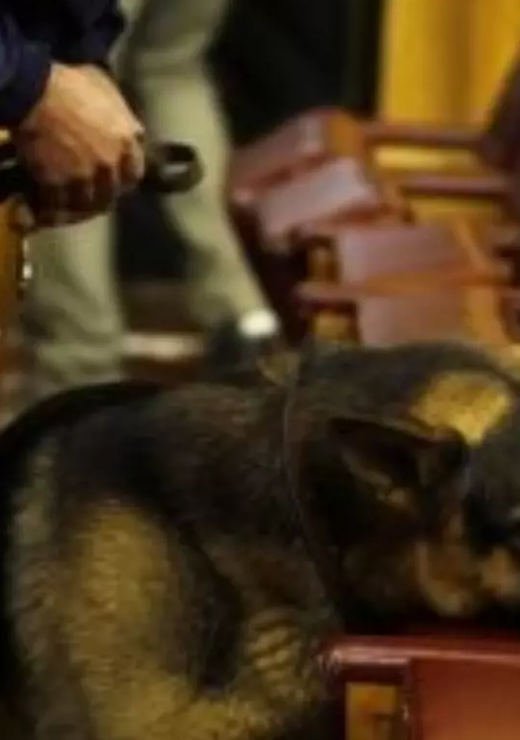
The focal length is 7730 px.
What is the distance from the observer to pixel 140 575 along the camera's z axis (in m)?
6.42

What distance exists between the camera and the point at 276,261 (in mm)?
10332

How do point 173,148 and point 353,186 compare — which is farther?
point 353,186

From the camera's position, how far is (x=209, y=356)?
42.8 ft

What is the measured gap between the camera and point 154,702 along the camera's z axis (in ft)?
21.0

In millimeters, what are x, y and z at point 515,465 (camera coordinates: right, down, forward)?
(208, 78, 6291)

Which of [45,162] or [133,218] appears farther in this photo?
[133,218]

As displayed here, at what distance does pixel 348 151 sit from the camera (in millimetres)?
11076

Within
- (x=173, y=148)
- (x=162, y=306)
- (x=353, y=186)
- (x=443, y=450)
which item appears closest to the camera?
(x=443, y=450)

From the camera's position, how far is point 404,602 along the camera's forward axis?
20.6 ft

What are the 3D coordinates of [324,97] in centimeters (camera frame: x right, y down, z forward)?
(12, -52, 1485)

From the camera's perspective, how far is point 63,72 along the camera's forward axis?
6878 millimetres

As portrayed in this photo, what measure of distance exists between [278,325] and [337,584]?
5011 mm

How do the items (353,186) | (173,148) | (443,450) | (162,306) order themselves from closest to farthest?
1. (443,450)
2. (173,148)
3. (353,186)
4. (162,306)

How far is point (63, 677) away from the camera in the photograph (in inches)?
254

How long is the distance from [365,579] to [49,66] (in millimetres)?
717

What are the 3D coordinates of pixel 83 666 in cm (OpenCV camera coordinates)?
(-15, 25, 642)

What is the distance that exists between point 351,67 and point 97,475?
8167mm

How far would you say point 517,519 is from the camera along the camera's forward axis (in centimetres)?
626

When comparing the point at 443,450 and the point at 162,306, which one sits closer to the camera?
the point at 443,450

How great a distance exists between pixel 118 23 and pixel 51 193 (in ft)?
1.34

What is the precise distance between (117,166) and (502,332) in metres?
1.40

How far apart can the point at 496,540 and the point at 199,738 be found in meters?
0.32
